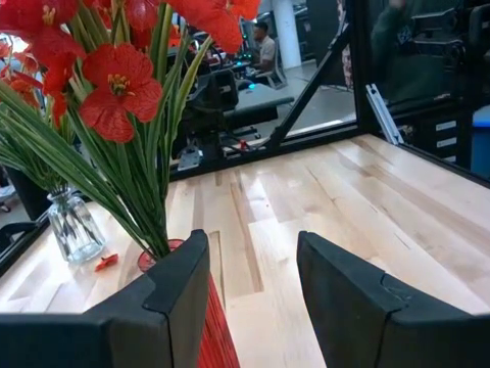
[request] In this picture, the bloom at (117, 67) is left of the gripper or right?
[reply] left
[request] Are my finger tips less than 2.7 inches off from the red vase at (215, 348)? Write 1 for yes and 0 for no.
[reply] 0
[request] As viewed from the wrist camera, by how much is the bloom at (117, 67) above or below the gripper's line?
[reply] 2.2 inches up
[request] Determine if the end effector, advanced 3 inches along its pointing direction, would still be short of the bloom at (117, 67). Write 1 for yes and 0 for no.
[reply] 0
